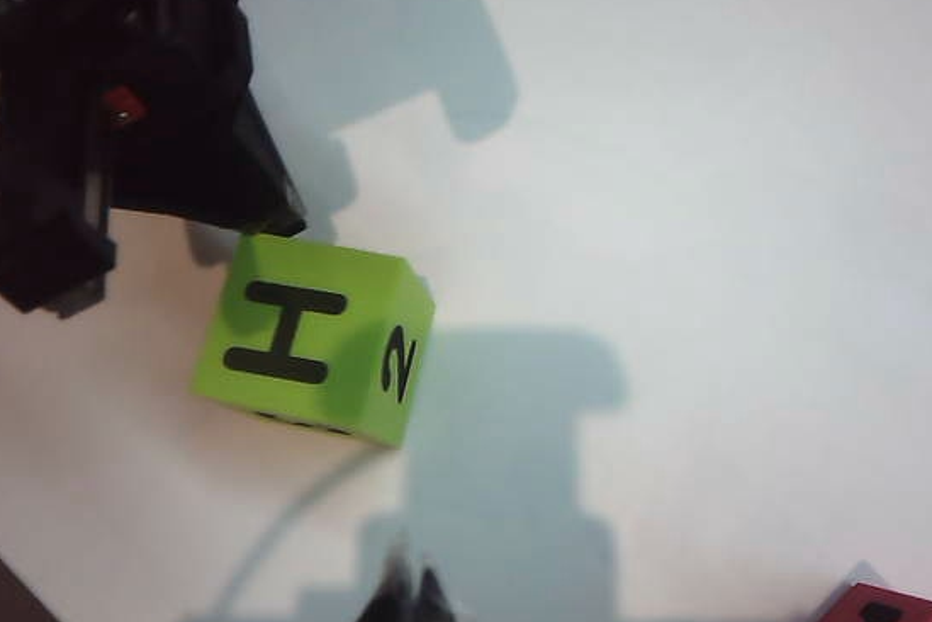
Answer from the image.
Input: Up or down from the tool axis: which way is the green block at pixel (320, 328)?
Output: Down
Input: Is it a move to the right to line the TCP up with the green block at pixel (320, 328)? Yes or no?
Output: No
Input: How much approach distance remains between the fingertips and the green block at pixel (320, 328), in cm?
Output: 11.5 cm
